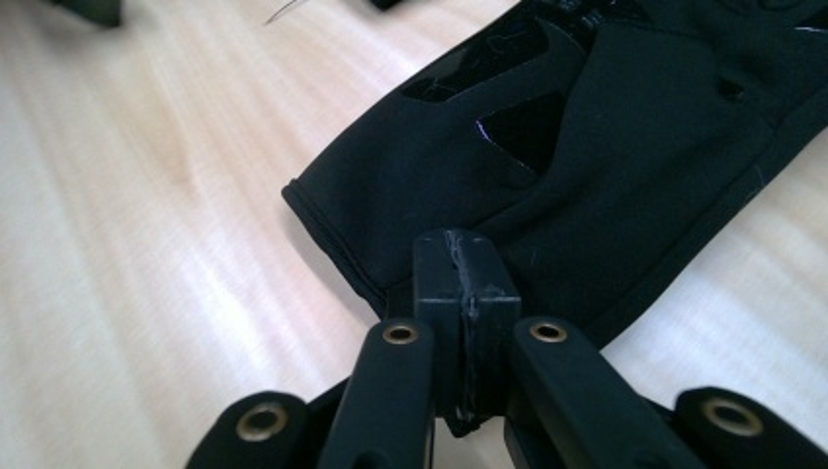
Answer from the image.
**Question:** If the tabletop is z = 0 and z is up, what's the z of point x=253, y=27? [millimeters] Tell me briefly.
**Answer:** Its height is 0 mm.

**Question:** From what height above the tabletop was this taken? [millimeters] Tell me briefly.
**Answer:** It's 112 mm up.

